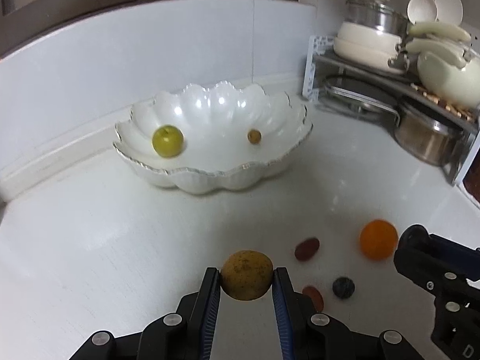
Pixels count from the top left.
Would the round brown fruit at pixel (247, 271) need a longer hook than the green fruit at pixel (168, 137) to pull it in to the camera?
no
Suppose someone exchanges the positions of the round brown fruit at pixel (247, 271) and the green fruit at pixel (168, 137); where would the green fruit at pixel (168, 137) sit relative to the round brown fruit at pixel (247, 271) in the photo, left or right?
right
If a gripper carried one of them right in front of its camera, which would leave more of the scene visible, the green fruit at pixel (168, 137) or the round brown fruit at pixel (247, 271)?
the round brown fruit
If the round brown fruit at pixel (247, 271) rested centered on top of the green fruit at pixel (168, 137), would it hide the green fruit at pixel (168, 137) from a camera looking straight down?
no
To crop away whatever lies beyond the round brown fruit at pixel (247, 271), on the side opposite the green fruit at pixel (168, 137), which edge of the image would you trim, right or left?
right
